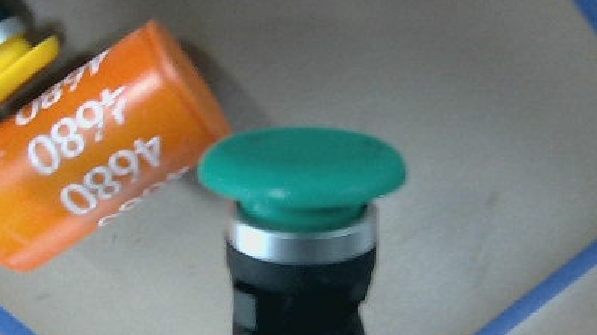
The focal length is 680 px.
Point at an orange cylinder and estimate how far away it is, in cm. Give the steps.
Location: (128, 121)
Edge pixels: (43, 94), (121, 211)
Span in pixels = √((121 − 43)² + (211 − 94)²) = 141 px
Real span ≈ 4.3 cm
Depth = focal length × real span ÷ span in pixels = 680 × 4.3 ÷ 141 = 20.7 cm
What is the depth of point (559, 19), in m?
0.239
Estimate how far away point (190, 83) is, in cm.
20.1
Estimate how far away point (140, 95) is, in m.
0.194
